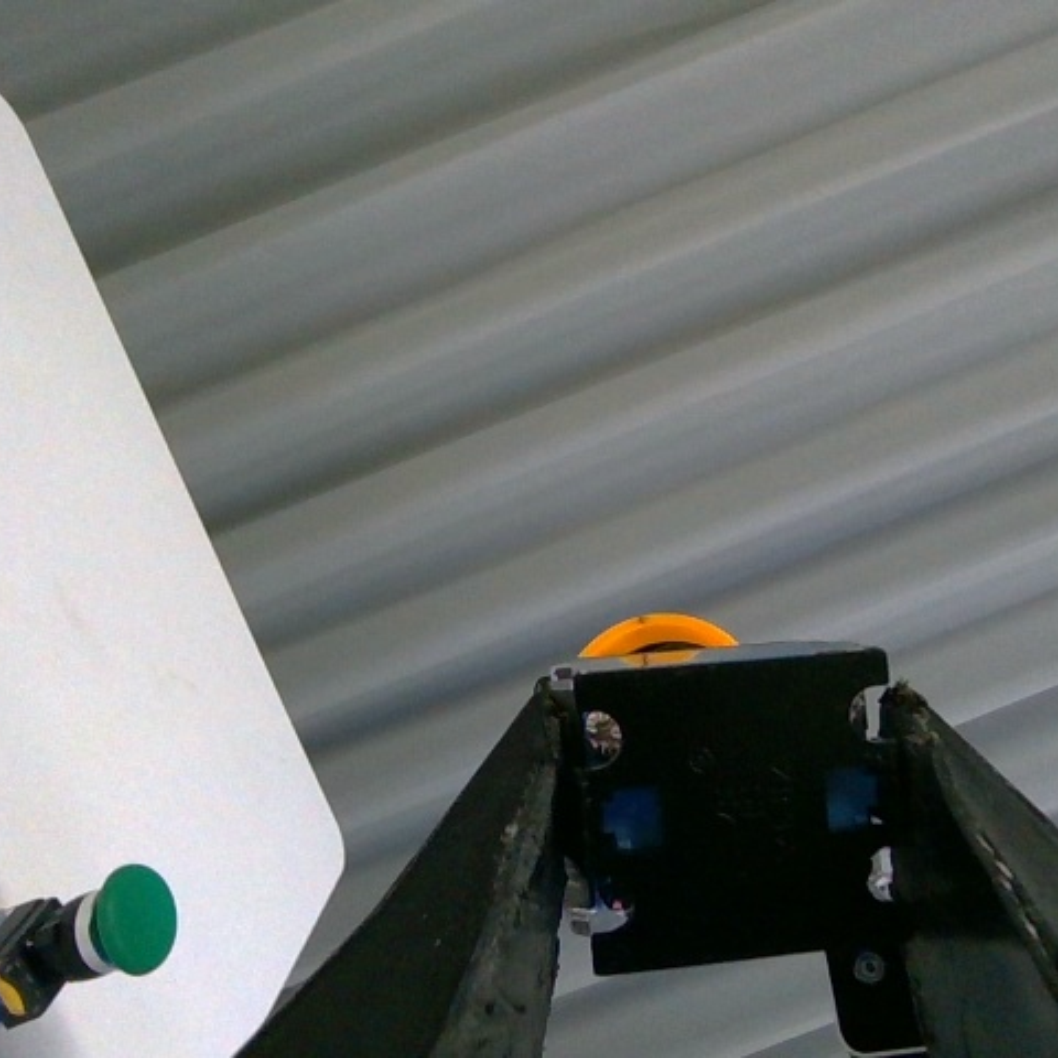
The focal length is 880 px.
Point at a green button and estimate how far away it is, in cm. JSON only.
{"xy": [102, 924], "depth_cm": 30.8}
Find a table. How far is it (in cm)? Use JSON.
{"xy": [62, 554], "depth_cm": 50.4}
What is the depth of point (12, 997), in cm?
30.5
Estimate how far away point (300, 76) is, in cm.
80.0
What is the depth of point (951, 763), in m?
0.084
